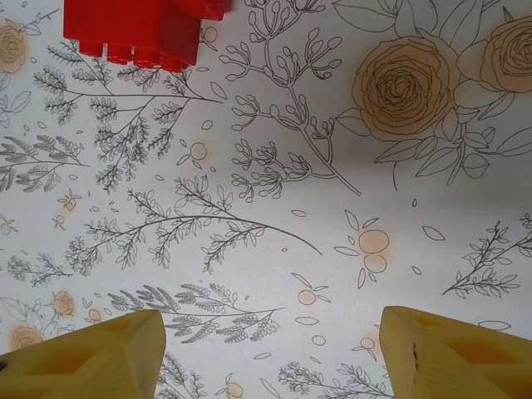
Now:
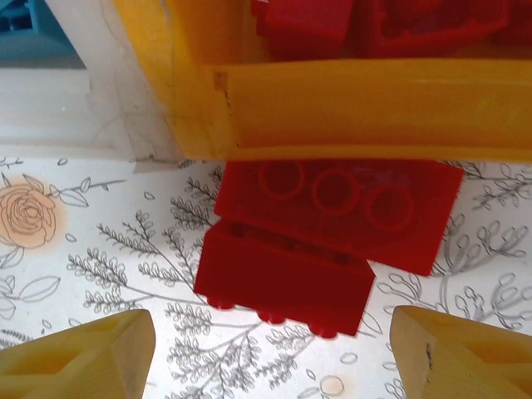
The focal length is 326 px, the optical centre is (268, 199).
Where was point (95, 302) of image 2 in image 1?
[50, 106]
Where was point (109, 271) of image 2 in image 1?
[56, 80]
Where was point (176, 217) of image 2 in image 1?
hidden
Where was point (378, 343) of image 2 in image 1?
[224, 108]
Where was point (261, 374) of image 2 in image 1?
[150, 147]
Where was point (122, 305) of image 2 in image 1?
[65, 105]
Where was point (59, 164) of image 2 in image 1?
[22, 6]
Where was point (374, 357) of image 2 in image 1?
[223, 121]
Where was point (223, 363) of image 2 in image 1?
[126, 141]
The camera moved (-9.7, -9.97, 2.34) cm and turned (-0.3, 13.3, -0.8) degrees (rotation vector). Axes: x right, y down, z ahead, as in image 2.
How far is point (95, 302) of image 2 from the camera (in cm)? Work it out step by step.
Same point in image 1: (50, 106)
Lens distortion: small
Corrected for the turn = (50, 106) rotated by (0.3, -13.3, 0.8) degrees = (-81, 79)
Disparity in y = 79 - 302 = -223 px
Pixels from centre = 79 - 199 = -120 px
Depth = (focal length * move down - pixels from centre * move ahead) / disparity = (326 * (-9.97) - (-120) * 2.34) / (-223) = (-3250.22 - (-280.8)) / (-223) = -2969.42 / (-223) = 13.3 cm
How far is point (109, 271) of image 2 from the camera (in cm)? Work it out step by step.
Same point in image 1: (56, 80)
Lens distortion: small
Corrected for the turn = (56, 80) rotated by (0.3, -13.3, 0.8) degrees = (-72, 48)
Disparity in y = 48 - 271 = -223 px
Pixels from centre = 48 - 199 = -151 px
Depth = (focal length * move down - pixels from centre * move ahead) / disparity = (326 * (-9.97) - (-151) * 2.34) / (-223) = (-3250.22 - (-353.34)) / (-223) = -2896.88 / (-223) = 13.0 cm
